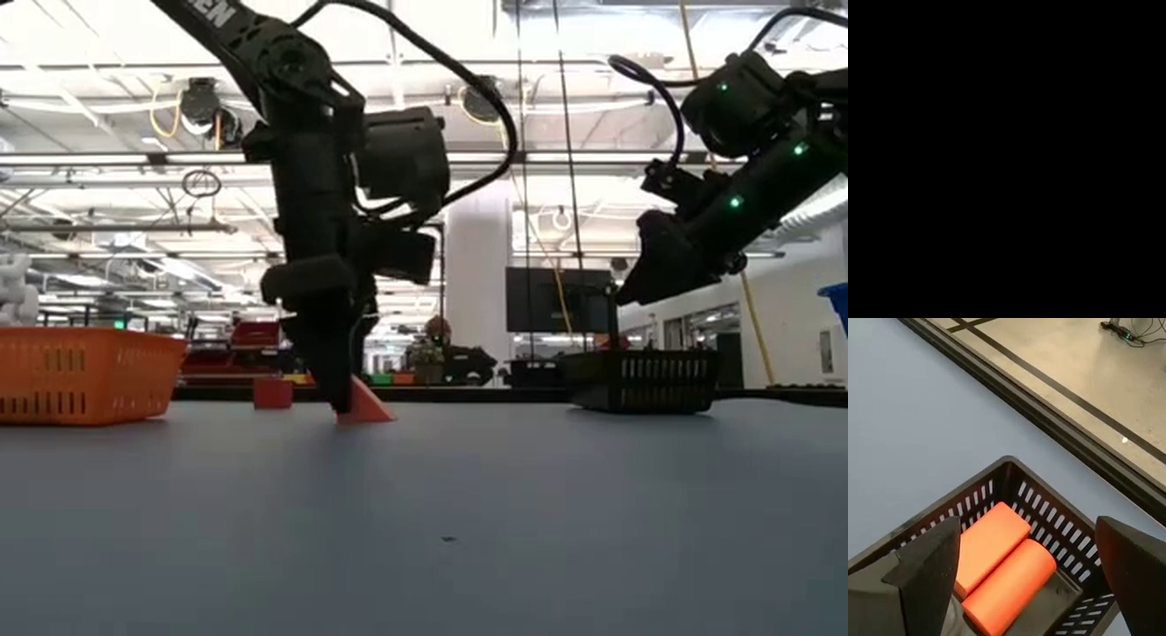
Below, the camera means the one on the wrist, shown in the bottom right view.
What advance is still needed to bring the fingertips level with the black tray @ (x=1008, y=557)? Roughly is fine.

0.06 metres.

